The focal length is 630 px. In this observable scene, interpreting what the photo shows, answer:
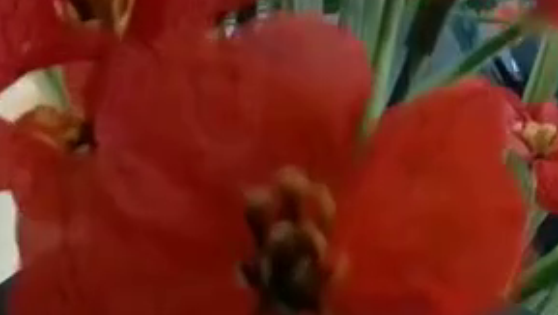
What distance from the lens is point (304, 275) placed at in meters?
0.072

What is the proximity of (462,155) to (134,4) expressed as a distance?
43mm

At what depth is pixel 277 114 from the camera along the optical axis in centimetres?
7.0

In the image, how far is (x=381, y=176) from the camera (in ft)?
0.239

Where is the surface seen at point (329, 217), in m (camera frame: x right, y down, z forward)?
(0.005, 0.007, 0.072)

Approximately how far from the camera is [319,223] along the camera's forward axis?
72 mm

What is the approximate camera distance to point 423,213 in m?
0.073

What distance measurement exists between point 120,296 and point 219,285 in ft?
0.037

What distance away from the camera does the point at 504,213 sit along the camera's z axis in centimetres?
7.4

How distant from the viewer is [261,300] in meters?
0.072

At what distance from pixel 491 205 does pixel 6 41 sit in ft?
0.204

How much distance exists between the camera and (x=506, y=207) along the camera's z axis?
0.243 feet

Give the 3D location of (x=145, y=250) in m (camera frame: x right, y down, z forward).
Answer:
(-0.015, 0.010, 0.070)

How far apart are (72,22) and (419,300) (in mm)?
54

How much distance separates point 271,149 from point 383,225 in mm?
15

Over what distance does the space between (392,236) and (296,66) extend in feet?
0.072

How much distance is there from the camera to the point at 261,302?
72 millimetres

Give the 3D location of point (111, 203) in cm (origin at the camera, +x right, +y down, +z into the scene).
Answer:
(-1.9, 0.5, 6.9)
